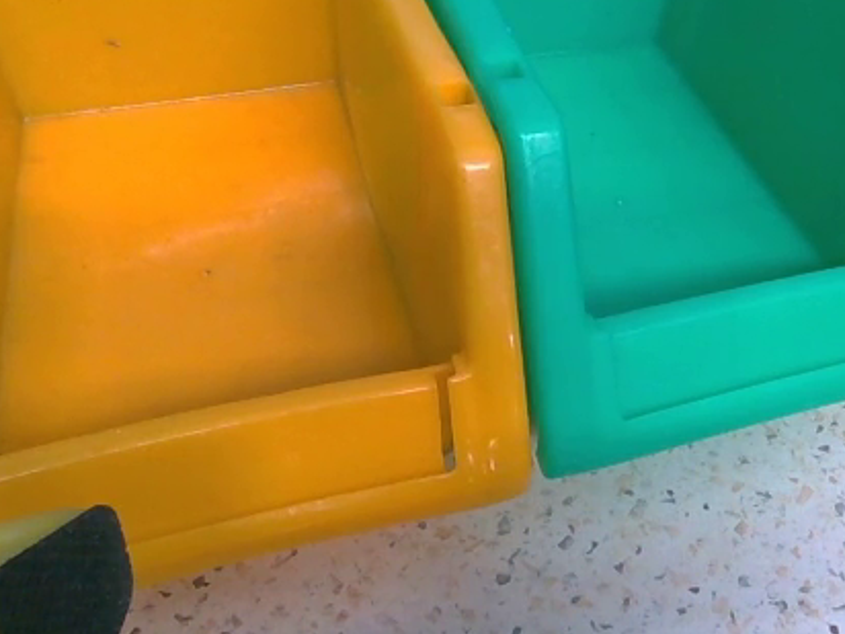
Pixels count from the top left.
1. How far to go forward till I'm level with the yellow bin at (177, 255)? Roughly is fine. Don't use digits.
five inches
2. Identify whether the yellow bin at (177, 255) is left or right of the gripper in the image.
left
